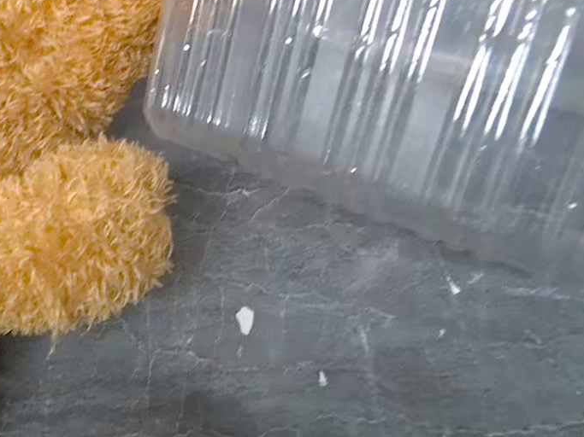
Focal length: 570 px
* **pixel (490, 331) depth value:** 19.2 centimeters
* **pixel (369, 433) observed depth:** 17.5 centimeters
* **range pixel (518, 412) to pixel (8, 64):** 19.5 centimeters
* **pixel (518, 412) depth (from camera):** 17.6 centimeters
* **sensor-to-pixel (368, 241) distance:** 21.8 centimeters
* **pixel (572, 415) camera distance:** 17.4 centimeters
